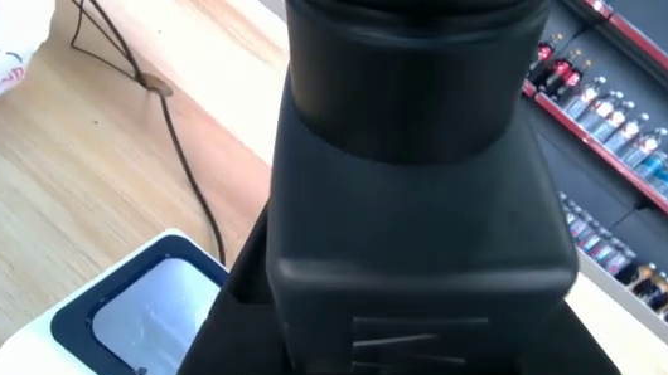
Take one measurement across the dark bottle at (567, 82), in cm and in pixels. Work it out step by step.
Real size ~ 20.4 cm
Endpoints: (549, 96), (588, 68)
Size in the image = sqrt((588 - 549)**2 + (96 - 68)**2) = 48 px
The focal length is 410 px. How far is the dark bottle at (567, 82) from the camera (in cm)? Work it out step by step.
Distance from the camera = focal length * real size / size in the image = 410 * 20.4 / 48 = 174.2 cm
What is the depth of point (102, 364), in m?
0.179
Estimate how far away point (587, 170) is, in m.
1.900
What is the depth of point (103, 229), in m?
0.310
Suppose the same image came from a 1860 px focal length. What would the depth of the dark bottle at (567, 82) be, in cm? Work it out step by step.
Distance from the camera = focal length * real size / size in the image = 1860 * 20.4 / 48 = 790.5 cm
